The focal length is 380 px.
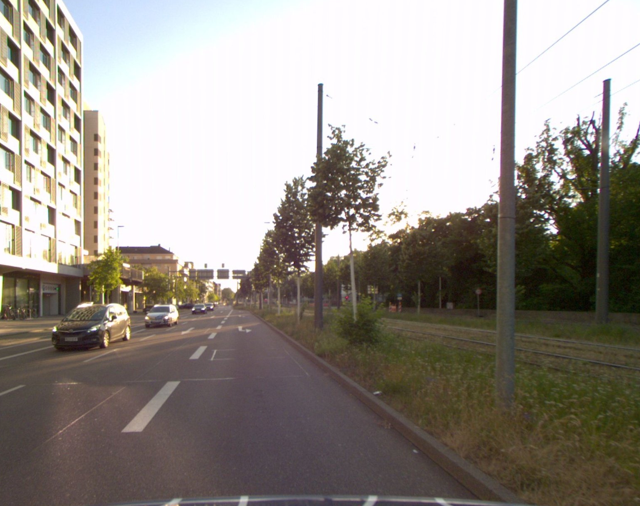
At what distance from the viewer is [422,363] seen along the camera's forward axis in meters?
8.53

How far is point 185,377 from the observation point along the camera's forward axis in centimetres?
783

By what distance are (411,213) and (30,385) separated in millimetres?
78957

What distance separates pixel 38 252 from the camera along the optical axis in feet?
94.3

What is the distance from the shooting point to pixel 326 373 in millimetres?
7984

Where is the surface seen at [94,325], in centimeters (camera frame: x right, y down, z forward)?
(-799, 248, 1191)

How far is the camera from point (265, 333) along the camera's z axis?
18446mm

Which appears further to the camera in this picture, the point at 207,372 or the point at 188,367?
the point at 188,367

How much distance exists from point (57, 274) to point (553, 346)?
39.2 meters

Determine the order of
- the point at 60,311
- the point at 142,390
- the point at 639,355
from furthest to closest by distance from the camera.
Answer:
1. the point at 60,311
2. the point at 639,355
3. the point at 142,390

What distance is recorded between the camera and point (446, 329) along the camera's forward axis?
1958cm

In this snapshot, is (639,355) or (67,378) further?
(639,355)

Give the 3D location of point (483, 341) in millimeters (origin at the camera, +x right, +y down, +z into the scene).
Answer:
(5501, 3188, 14432)

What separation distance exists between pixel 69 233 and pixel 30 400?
35896mm

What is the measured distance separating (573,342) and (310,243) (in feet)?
34.8

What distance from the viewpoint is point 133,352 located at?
11.9m

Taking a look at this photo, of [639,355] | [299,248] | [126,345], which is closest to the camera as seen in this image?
[639,355]

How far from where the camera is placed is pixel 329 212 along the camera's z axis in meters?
10.2

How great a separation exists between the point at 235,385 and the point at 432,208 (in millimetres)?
78170

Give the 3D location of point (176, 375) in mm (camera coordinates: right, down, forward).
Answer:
(-3350, 2799, 8062)

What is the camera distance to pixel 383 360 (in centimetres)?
839

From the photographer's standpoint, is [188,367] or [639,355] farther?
[639,355]

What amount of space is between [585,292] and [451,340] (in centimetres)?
2385
